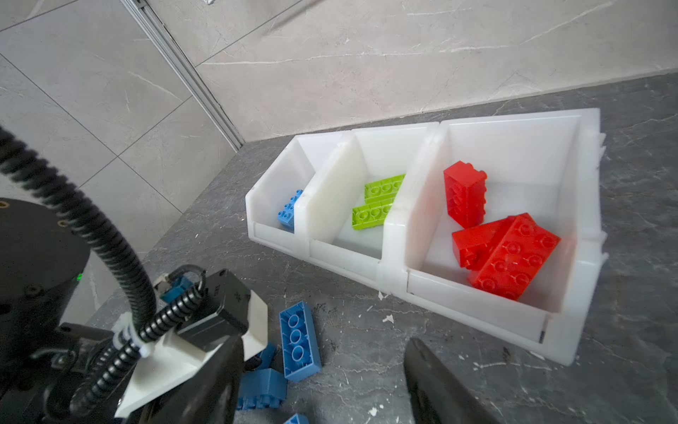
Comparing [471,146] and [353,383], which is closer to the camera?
[353,383]

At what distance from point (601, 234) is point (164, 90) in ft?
2.828

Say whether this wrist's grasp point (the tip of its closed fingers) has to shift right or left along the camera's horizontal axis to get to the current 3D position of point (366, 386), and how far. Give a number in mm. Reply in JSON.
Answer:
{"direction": "right", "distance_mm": 38}

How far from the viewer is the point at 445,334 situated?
0.683ft

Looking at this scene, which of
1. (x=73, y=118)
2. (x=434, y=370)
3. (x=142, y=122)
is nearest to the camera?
(x=434, y=370)

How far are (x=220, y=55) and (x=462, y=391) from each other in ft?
2.460

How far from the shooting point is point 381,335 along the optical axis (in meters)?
0.232

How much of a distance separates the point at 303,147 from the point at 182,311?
0.330 meters

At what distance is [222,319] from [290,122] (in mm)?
600

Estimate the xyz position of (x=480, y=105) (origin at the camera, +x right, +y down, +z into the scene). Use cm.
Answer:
(25.2, -16.0, 38.0)

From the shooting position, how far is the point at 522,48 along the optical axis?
0.340 meters

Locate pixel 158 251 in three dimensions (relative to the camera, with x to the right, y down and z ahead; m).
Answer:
(-0.393, 0.088, 0.562)

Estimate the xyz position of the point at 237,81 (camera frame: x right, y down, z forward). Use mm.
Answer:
(-236, -332, 643)

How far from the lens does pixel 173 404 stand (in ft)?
0.201

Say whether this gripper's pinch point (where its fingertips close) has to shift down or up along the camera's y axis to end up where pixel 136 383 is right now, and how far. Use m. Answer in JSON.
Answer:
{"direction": "down", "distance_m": 0.046}

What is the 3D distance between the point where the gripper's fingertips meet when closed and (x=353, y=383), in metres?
0.159

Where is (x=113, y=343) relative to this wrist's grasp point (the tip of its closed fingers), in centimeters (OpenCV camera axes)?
(-12.0, 2.0, 4.1)

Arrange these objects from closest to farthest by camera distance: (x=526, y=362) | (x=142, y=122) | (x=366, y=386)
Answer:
(x=526, y=362), (x=366, y=386), (x=142, y=122)

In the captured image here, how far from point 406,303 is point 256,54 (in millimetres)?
589

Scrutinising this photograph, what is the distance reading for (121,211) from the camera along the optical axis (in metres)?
0.603

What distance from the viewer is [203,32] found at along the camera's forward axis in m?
0.580

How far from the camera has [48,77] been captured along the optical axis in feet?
1.612

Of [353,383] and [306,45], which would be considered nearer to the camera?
[353,383]

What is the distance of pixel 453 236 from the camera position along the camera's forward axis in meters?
0.223

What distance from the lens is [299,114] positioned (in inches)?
24.54

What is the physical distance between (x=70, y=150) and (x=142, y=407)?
0.636 metres

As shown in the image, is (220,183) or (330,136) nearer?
(330,136)
